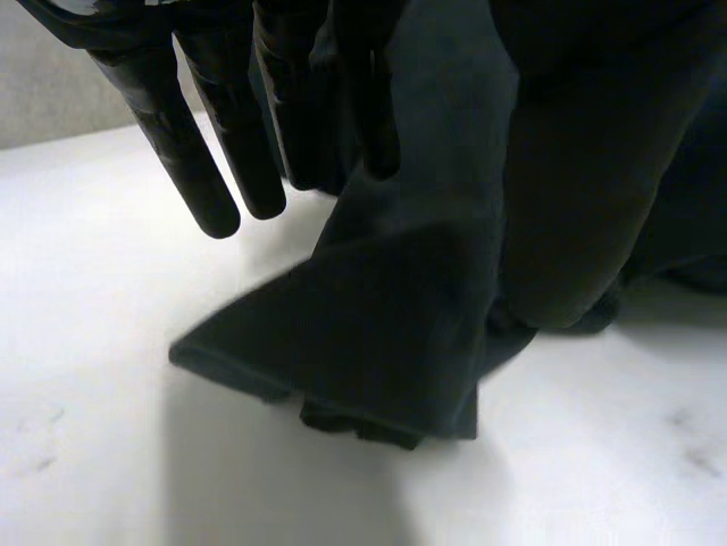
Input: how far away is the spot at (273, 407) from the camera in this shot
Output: About 27.3cm.
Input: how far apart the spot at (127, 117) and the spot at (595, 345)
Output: About 65.1cm.
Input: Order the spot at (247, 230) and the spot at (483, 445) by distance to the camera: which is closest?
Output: The spot at (483, 445).
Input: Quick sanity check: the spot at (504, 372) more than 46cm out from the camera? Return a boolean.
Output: False
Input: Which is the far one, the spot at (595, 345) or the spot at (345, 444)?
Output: The spot at (595, 345).
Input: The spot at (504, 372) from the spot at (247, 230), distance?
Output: About 24.8cm.
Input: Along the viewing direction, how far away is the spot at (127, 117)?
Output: About 62.9cm.
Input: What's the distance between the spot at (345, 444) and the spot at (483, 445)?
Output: About 8.1cm.
